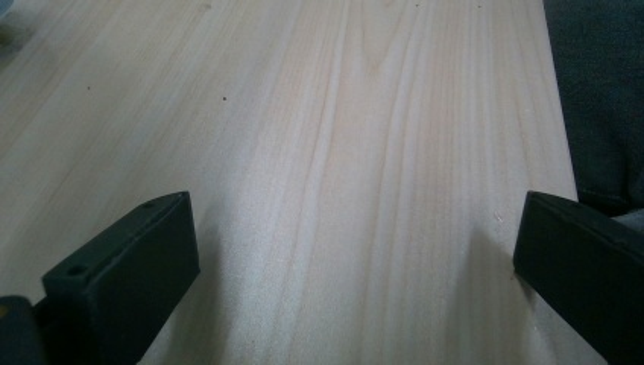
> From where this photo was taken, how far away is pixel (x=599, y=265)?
Measured from the camera, pixel (x=599, y=265) is 0.062 metres away.
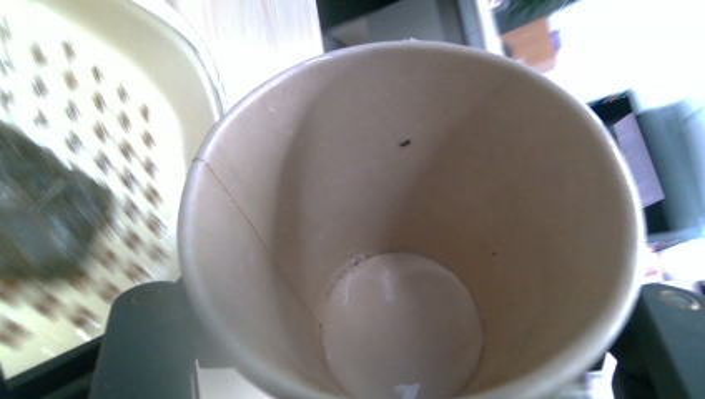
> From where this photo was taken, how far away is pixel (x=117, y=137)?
Measured from the camera, pixel (x=117, y=137) is 0.146 metres away.
